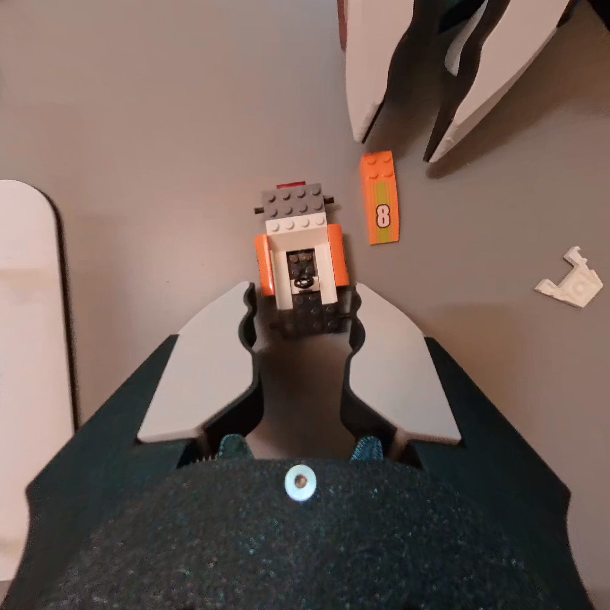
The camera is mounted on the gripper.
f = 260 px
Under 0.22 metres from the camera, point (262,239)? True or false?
true
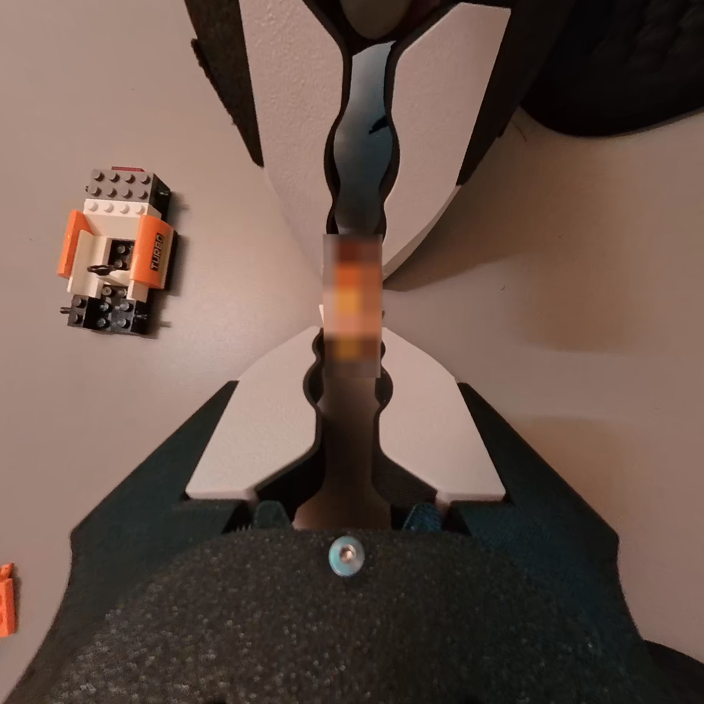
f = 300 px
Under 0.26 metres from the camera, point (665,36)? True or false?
true
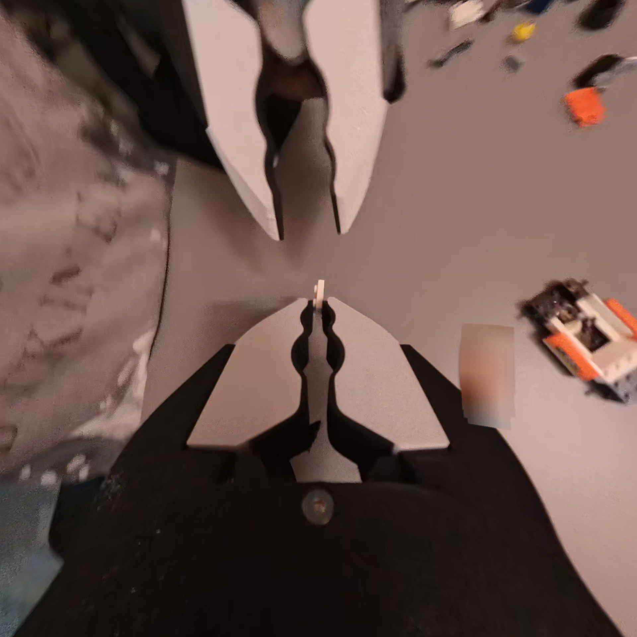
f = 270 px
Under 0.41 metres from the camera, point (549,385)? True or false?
true
